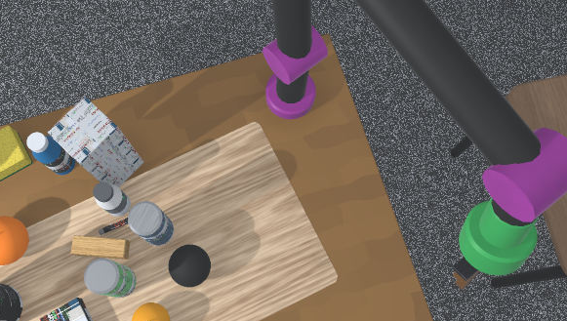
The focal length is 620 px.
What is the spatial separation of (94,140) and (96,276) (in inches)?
7.97

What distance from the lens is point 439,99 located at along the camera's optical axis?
0.638m

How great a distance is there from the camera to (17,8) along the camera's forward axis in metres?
1.916

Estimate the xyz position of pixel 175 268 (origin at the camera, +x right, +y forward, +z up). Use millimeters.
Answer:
(-173, 981, -173)

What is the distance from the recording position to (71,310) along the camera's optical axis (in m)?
0.990

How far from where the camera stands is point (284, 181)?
1086mm

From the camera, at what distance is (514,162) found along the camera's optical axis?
2.068 ft

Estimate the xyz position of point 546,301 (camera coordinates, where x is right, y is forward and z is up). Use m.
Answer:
(0.715, 1.735, -0.384)

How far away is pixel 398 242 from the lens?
1.066m

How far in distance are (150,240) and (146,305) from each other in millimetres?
104

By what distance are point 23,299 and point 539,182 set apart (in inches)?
32.36

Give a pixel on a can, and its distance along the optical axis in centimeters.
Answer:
(109, 278), 90.3 centimeters

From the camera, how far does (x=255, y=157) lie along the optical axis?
1096mm

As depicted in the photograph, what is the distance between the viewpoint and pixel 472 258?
78.0 cm
